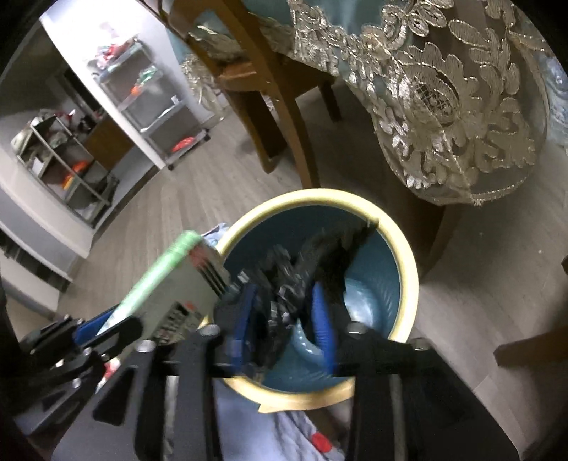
Is the spot at (464, 284) nearer to the point the photo was taken from than the spot at (265, 160)?
Answer: Yes
Is the spot at (152, 119) nearer to the point the photo was taken from than the spot at (120, 316)?
Answer: No
Is the spot at (383, 66) nearer to the point the photo was taken from than the spot at (238, 150)?
Answer: Yes
Compute the depth of the spot at (348, 168) in camera coordinates.
Answer: Approximately 0.653 m
How far is the spot at (348, 168) away from the spot at (464, 284)?
Answer: Approximately 0.481 m
